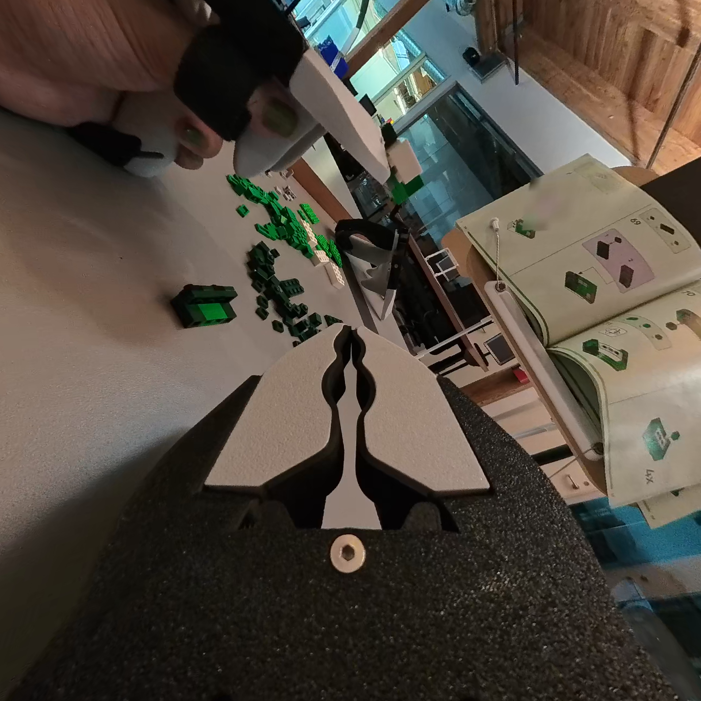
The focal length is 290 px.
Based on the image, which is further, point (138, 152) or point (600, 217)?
point (600, 217)

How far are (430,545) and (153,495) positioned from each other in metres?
0.056

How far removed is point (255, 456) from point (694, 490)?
0.422 meters

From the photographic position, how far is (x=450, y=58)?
481.9 cm

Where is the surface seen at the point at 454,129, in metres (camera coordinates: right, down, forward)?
(1.627, -3.480, 4.622)

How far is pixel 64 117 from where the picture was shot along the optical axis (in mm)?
132

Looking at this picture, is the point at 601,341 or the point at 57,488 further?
the point at 601,341

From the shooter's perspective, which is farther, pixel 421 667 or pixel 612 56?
pixel 612 56

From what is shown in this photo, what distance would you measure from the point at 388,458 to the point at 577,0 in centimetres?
565.1

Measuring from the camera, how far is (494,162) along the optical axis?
4.178m

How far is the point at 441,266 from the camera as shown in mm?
2809

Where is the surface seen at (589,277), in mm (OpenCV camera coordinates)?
(249, -76, 307)

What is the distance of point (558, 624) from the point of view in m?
0.042

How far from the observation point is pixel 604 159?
3.357m

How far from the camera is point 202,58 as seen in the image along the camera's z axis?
10.4 cm

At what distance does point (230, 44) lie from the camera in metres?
0.105

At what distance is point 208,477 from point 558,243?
0.399m
